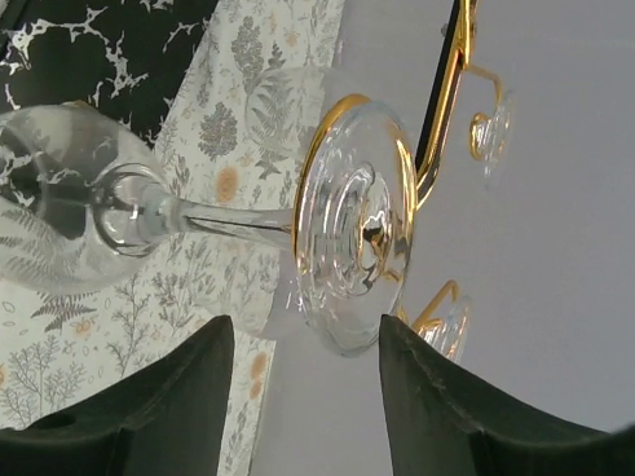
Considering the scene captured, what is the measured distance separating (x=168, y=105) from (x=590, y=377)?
54.8cm

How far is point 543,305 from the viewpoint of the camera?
611 millimetres

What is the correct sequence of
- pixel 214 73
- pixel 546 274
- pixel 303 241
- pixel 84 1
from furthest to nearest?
pixel 546 274
pixel 214 73
pixel 84 1
pixel 303 241

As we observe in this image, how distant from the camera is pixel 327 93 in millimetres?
719

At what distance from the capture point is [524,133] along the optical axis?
0.617 metres

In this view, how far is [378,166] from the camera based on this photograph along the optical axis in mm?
151

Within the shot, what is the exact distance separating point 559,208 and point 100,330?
517 millimetres

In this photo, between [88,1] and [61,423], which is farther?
[88,1]

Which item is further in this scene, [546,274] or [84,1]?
[546,274]

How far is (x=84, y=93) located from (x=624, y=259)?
56.8 centimetres

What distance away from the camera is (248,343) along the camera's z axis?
2.250ft

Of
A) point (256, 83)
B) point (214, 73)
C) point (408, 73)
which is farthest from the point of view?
point (408, 73)

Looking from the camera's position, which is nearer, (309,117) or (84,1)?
(84,1)

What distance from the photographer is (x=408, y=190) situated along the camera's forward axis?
166 millimetres

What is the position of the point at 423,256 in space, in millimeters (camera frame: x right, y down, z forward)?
(140, 25, 675)

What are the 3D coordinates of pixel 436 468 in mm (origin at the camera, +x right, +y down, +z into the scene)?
(19, 37, 80)

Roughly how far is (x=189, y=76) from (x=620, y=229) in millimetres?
492

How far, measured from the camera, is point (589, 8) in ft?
1.916

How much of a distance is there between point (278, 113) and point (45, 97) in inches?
12.47

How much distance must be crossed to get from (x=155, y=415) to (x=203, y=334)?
1.87 inches

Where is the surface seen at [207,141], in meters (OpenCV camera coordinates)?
(-0.111, -0.097, 0.518)

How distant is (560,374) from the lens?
0.604 meters

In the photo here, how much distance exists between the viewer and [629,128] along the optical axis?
56.9cm
